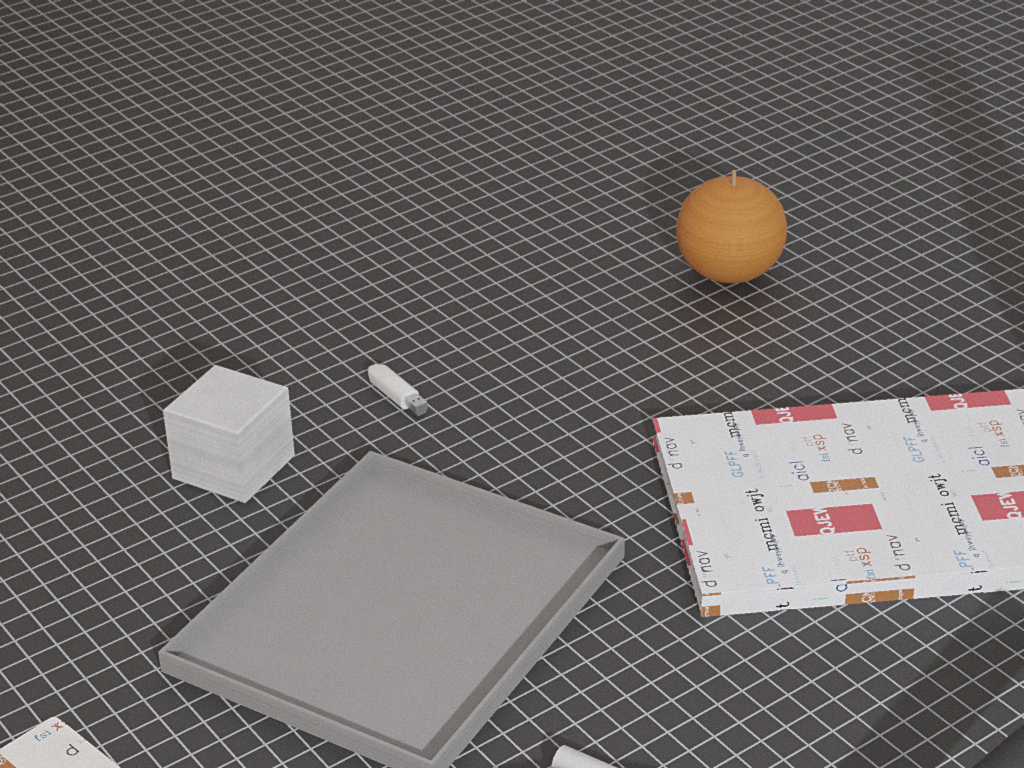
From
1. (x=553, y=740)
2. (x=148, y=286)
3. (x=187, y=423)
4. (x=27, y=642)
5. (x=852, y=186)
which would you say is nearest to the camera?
(x=553, y=740)

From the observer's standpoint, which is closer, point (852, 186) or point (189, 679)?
point (189, 679)

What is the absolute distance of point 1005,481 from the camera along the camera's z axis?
1.15 metres

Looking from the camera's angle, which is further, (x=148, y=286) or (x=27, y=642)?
(x=148, y=286)

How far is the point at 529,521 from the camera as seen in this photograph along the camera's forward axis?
3.762 ft

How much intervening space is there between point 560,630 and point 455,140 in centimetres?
53.3

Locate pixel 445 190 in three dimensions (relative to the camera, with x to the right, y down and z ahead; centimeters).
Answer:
(-4.6, -13.3, 145.4)

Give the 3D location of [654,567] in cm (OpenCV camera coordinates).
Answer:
(7.5, 9.7, 111.9)

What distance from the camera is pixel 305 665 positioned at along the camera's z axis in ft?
3.47

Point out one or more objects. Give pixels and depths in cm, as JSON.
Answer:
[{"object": "cube", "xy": [229, 433], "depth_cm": 114.5}, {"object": "plug", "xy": [397, 389], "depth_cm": 124.0}]

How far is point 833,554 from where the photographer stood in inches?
43.39

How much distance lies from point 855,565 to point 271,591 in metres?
0.30

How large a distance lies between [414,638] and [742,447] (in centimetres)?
22.8

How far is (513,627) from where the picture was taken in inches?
42.42

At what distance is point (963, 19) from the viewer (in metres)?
1.66

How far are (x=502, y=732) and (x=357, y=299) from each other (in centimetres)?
40.1

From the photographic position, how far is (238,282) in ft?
4.46

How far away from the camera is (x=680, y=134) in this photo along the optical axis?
151.4 cm
